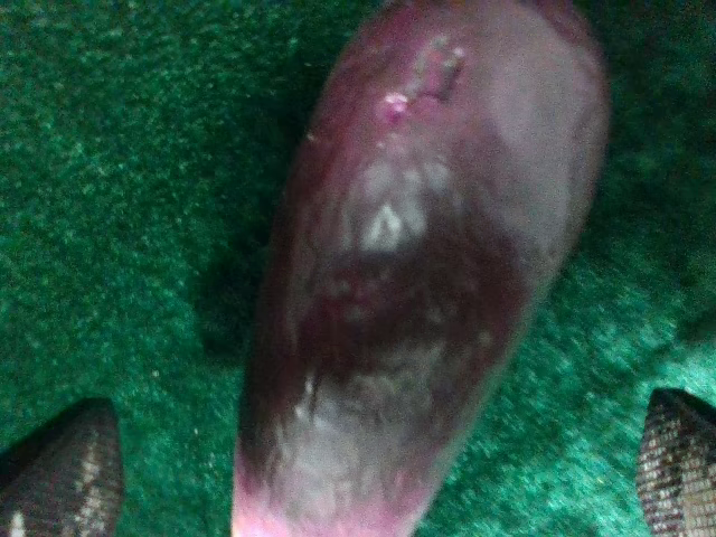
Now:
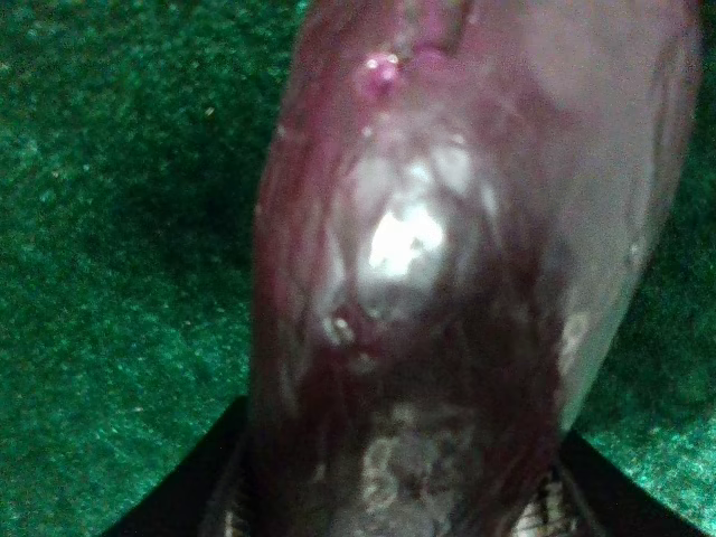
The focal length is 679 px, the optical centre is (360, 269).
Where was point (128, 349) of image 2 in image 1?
[148, 321]
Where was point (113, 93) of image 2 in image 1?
[145, 107]
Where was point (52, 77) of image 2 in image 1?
[96, 94]
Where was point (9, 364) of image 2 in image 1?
[47, 333]
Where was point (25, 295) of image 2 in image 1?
[64, 273]
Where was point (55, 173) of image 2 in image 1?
[95, 171]
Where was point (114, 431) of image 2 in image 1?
[133, 393]
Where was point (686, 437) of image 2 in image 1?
[617, 402]
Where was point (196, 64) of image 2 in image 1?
[211, 85]
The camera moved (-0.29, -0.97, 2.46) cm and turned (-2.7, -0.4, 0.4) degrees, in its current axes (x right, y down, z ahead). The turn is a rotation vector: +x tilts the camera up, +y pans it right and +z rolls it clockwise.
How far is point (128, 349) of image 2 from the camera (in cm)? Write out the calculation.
In image 1: (148, 321)
Lens distortion: small
With the camera's turn undone = (148, 321) rotated by (2.7, 0.4, -0.4) degrees = (154, 290)
Shift in y = 290 − 349 = -59 px
Pixels from centre = 290 − 269 = 21 px
Depth = (focal length × move down − pixels from centre × move ahead) / shift = (679 × (-0.97) − 21 × 2.46) / (-59) = (-658.63 − 51.66) / (-59) = -710.29 / (-59) = 12.0 cm
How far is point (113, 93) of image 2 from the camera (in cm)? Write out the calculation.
In image 1: (145, 107)
Lens distortion: small
With the camera's turn undone = (145, 107) rotated by (2.7, 0.4, -0.4) degrees = (146, 75)
Shift in x = 146 − 113 = 33 px
Pixels from centre = 146 − 360 = -214 px
Depth = (focal length × move right − pixels from centre × move ahead) / shift = (679 × (-0.29) − (-214) × 2.46) / 33 = (-196.91 − (-526.44)) / 33 = 329.53 / 33 = 10.0 cm
